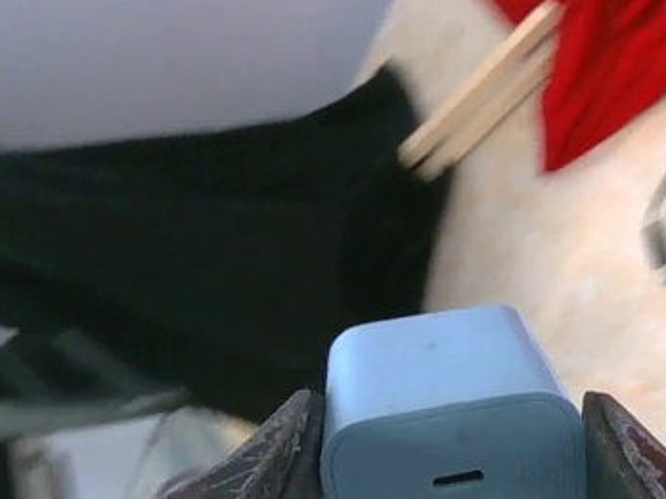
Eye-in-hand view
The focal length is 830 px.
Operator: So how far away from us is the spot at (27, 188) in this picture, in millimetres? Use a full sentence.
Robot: The spot at (27, 188) has a depth from the camera of 403 millimetres.
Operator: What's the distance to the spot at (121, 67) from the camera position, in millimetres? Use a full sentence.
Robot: The spot at (121, 67) is at a depth of 761 millimetres.
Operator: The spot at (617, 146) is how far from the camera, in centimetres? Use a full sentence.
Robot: From the viewpoint of this photo, the spot at (617, 146) is 51.8 centimetres away.
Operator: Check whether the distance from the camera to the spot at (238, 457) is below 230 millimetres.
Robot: yes
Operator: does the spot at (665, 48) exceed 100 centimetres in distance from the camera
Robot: no
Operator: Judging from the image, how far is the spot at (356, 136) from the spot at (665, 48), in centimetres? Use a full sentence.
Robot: As the crow flies, the spot at (356, 136) to the spot at (665, 48) is 30.2 centimetres.
